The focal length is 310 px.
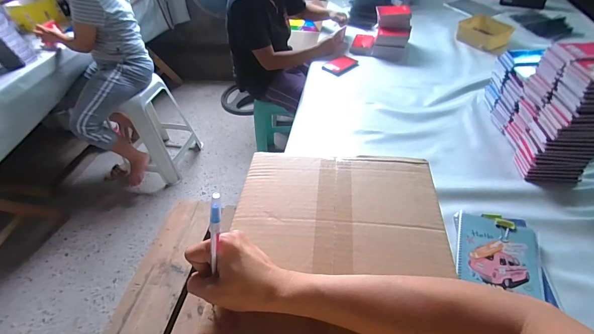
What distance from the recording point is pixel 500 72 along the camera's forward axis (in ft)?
3.385

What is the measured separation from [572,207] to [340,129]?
26.76 inches

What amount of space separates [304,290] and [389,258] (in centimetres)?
12.3

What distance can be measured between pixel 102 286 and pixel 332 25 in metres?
1.968

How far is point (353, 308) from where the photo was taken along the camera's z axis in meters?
0.279

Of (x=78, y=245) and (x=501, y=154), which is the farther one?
(x=78, y=245)

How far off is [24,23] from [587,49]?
2.976 meters

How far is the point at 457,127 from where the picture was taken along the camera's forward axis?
3.335 ft

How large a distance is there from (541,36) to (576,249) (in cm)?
122.3

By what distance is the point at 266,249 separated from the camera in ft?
1.238

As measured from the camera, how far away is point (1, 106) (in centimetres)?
153.7

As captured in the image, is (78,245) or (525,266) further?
(78,245)

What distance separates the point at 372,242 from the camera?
1.235ft

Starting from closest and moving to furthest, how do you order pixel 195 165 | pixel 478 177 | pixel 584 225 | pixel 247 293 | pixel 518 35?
pixel 247 293 → pixel 584 225 → pixel 478 177 → pixel 518 35 → pixel 195 165

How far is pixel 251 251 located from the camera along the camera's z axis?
312 millimetres

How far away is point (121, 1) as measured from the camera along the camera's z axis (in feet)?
5.703

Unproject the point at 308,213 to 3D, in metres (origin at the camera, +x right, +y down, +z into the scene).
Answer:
(0.016, 0.062, 0.413)

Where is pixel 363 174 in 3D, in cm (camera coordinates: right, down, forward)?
(9.8, 1.2, 45.8)

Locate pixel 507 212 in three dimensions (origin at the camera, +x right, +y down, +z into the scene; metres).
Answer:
(0.533, 0.114, 0.782)

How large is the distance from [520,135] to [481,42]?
763mm

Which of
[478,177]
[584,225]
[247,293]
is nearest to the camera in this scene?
[247,293]

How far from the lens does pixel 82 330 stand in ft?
5.222

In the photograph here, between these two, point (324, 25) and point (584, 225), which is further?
point (324, 25)
